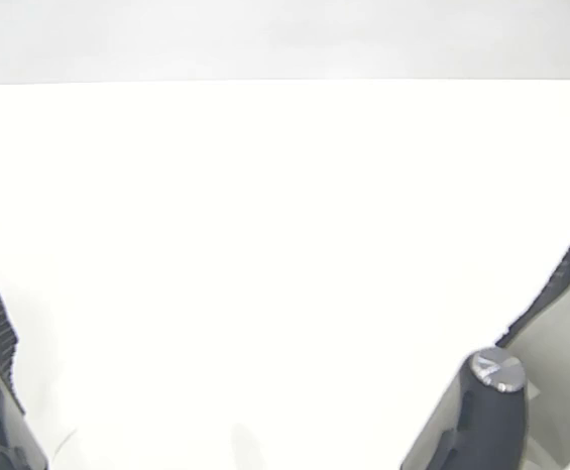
Operator: Please compute the straight-line distance between the table at x=186, y=168 and pixel x=555, y=201. No need to be exact.
Robot: 26 cm.
Operator: Looking at this photo, what's the depth of the table at x=186, y=168? No need to be exact.
Robot: 37 cm.
Operator: Let me know the depth of pixel x=99, y=2. No need to be exact.
Robot: 148 cm.
Operator: When you look at this photo, can you tell me which of the two, pixel x=555, y=201 or pixel x=109, y=126, is positioned farther away from the camera that took it?
Robot: Pixel x=109, y=126.
Operator: depth of pixel x=7, y=284
No need to be exact.
Robot: 35 cm.
Operator: In this picture, how far from the camera is pixel x=509, y=127? No need to be exact.
Robot: 34 cm.
